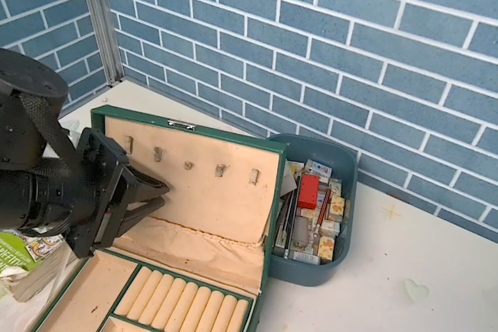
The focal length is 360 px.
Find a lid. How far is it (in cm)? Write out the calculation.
Location: (209, 233)
Edges: (164, 264), (194, 125)
Size in the image = sqrt((194 - 164)^2 + (264 - 125)^2) = 142 px
True size: about 17.7 cm
Depth = focal length * true size / size in the image = 360 * 17.7 / 142 = 44.9 cm
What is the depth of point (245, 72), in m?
0.708
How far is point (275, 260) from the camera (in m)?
0.485
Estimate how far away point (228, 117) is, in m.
0.800
